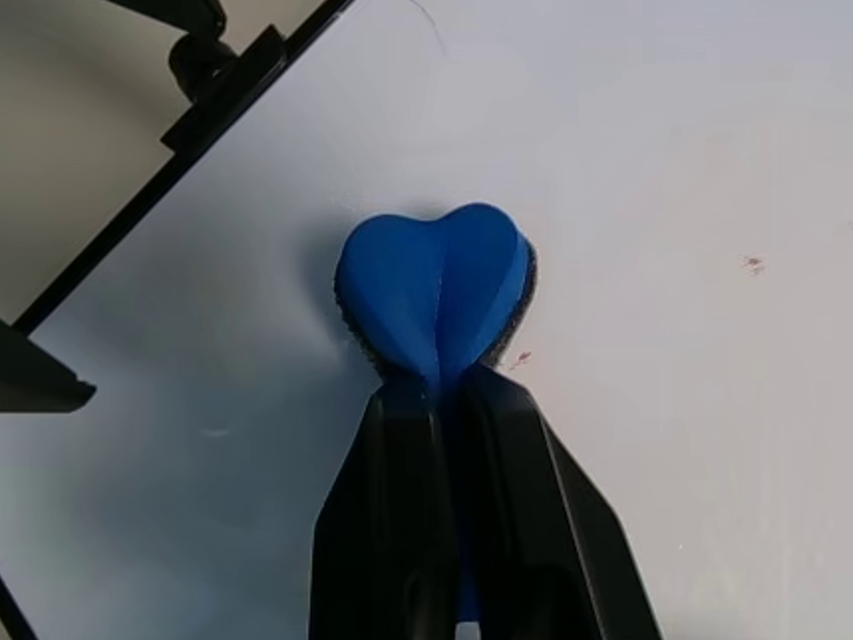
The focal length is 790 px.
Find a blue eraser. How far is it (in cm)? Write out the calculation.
Location: (434, 281)
Endpoints: (360, 342), (510, 218)
Span in pixels = √((510 - 360)² + (342 - 218)²) = 195 px
Real span ≈ 3.7 cm
Distance from the camera = focal length × real span / span in pixels = 790 × 3.7 / 195 = 15.0 cm
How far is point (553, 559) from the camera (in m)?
0.086
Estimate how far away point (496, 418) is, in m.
0.110
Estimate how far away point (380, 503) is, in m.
0.090
